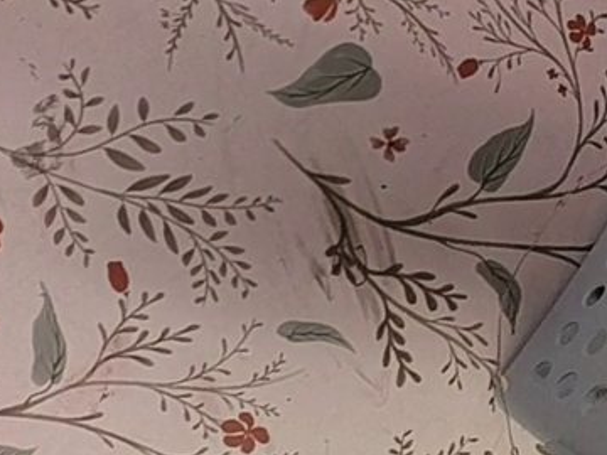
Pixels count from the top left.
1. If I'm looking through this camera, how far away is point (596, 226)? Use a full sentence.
Seen from the camera, point (596, 226) lies at a depth of 19 cm.
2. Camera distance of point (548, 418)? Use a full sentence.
Point (548, 418) sits 14 cm from the camera.
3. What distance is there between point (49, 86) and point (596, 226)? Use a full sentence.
A straight line from point (49, 86) to point (596, 226) would be 19 cm long.
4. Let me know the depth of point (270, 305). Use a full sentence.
Measured from the camera, point (270, 305) is 17 cm away.
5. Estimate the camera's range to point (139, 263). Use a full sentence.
The distance from the camera to point (139, 263) is 17 cm.
